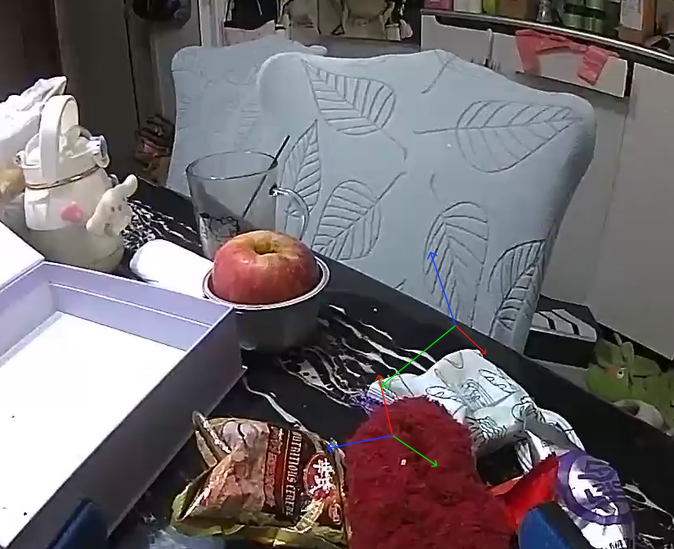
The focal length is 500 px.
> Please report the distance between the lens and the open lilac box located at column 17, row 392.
0.337 metres
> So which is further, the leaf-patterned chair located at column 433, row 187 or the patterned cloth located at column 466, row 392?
the leaf-patterned chair
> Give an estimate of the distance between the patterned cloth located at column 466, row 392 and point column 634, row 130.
1.394 metres
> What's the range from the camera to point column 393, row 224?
0.597 metres
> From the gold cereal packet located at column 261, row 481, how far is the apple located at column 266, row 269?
0.156 metres
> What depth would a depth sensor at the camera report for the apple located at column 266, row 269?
0.351 metres
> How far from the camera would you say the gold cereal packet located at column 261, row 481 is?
0.242 metres
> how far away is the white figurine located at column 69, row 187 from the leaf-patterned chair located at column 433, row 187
0.390 metres
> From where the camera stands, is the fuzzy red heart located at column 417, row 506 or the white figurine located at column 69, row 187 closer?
the fuzzy red heart
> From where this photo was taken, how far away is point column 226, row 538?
0.246 metres
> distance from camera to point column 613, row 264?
1.486 metres
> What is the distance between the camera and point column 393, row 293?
0.475 metres
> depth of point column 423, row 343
0.406 metres
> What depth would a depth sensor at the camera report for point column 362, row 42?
2.339 metres
